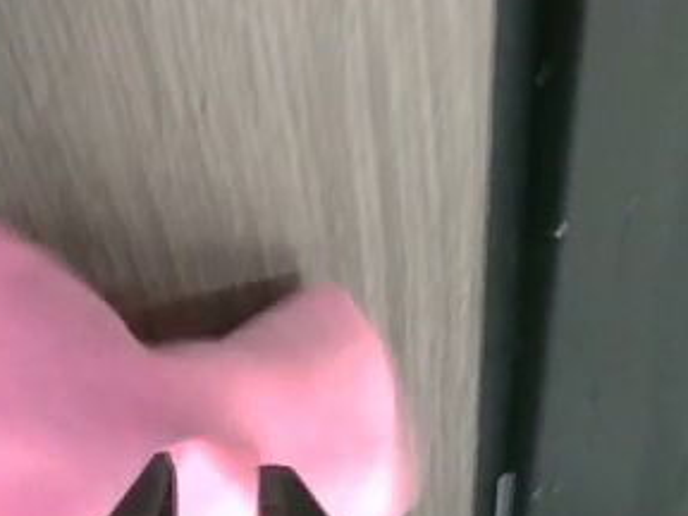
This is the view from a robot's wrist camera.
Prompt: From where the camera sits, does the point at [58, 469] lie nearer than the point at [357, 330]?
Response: yep

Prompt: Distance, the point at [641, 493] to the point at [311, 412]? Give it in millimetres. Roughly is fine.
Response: About 171 millimeters apart.

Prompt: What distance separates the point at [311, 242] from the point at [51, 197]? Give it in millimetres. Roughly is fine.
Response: Somewhere around 60 millimeters.

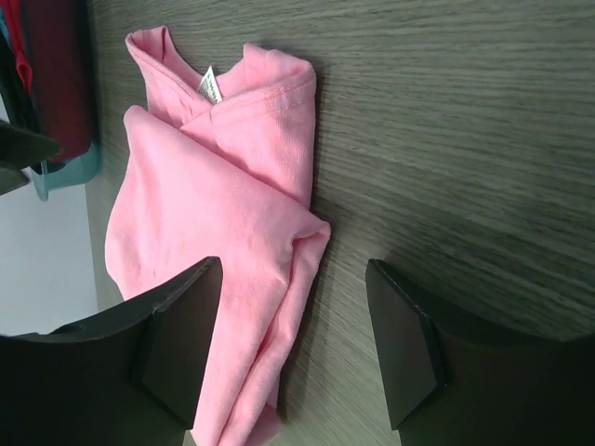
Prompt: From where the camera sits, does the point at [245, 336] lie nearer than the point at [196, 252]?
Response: yep

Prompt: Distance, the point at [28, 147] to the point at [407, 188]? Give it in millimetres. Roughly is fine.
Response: About 321 millimeters apart.

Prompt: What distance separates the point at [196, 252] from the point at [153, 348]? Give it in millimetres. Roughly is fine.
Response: Somewhere around 136 millimeters.

